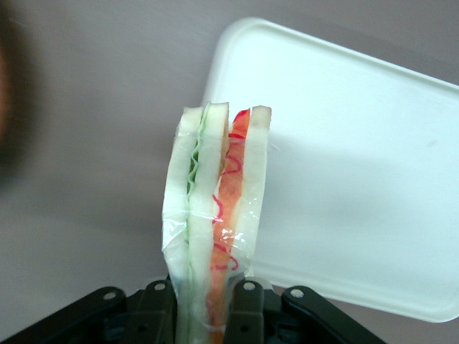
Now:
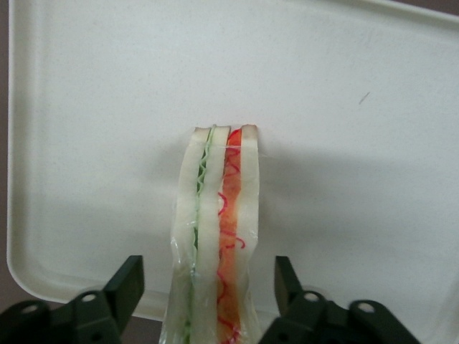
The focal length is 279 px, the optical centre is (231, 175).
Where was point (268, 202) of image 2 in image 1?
[359, 206]
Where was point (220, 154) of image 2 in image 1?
moved
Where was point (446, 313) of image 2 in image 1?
out of view
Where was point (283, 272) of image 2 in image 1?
on the gripper
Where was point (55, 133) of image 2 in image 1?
hidden
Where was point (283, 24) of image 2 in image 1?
[391, 92]
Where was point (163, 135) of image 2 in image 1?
[297, 157]
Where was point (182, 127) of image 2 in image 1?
[311, 153]
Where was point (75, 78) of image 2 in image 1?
hidden
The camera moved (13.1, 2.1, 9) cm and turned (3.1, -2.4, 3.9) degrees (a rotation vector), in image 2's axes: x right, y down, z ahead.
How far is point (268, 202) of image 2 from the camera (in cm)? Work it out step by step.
In image 1: (359, 206)
Lens distortion: small
With the camera's turn undone = (359, 206) rotated by (-3.1, 2.4, -3.9) degrees = (377, 213)
Parallax in x = 377 - 268 = 109 px
Pixels from centre = 377 - 231 = 146 px
Depth = (focal length * move right - pixels from centre * move ahead) / parallax = (279 * 13.1 - 146 * 9) / 109 = (3654.9 - 1314) / 109 = 2340.9 / 109 = 21.5 cm
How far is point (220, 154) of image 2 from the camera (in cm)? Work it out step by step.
In image 1: it moved, so can't triangulate
Depth by eye: about 17.3 cm
